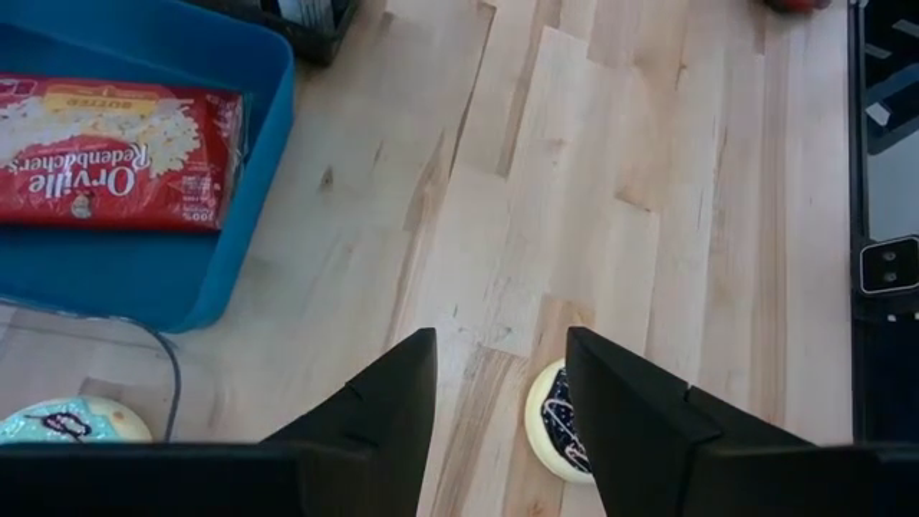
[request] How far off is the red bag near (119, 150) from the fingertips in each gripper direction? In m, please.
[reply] It's 0.218 m to the left, 0.024 m up and 0.187 m forward.
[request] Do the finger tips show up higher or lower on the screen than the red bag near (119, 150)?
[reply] In the photo, the finger tips appear lower than the red bag near (119, 150).
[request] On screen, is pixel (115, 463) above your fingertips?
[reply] No.
